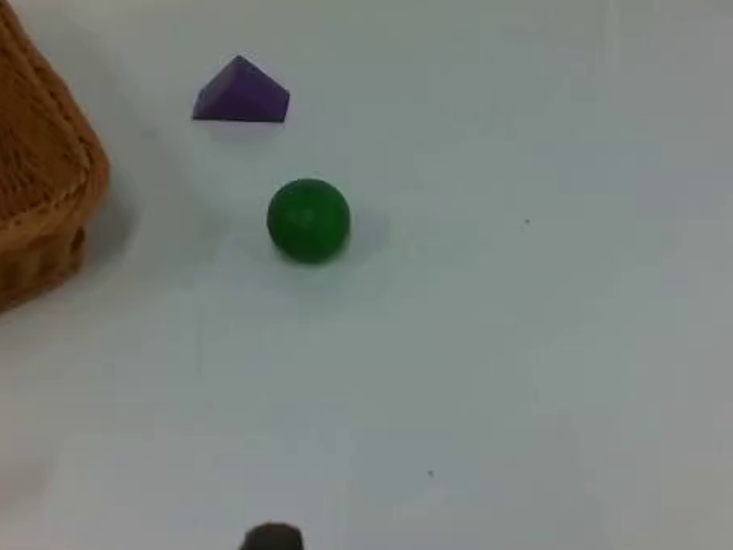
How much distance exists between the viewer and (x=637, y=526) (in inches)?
16.53

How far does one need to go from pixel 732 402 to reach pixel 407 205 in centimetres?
20.4

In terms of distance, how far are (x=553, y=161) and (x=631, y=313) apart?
0.122m

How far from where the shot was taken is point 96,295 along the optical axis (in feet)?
1.724

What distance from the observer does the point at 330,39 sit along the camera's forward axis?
683mm

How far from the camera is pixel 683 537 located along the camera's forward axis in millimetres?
416

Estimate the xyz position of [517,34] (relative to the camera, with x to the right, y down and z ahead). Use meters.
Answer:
(0.101, -0.160, 0.677)

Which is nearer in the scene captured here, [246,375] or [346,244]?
[246,375]

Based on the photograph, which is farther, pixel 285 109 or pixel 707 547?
pixel 285 109

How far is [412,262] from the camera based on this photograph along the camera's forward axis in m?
0.534

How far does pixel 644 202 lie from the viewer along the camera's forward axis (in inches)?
21.97

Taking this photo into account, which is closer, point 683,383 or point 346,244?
point 683,383

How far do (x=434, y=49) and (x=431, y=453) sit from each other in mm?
319

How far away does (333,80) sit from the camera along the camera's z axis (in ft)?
2.135

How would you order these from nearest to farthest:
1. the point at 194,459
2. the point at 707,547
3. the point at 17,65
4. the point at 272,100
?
1. the point at 707,547
2. the point at 194,459
3. the point at 17,65
4. the point at 272,100

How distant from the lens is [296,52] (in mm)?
674

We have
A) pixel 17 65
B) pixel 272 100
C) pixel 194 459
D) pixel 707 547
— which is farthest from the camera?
pixel 272 100

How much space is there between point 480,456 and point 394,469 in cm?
4.0

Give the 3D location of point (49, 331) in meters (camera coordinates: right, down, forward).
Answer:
(-0.164, 0.029, 0.509)

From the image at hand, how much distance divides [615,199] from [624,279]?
6.1 cm

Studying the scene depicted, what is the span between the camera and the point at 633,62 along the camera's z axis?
65.0 cm

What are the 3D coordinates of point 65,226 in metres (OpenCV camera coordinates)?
(-0.146, -0.023, 0.480)

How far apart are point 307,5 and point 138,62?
0.128 metres
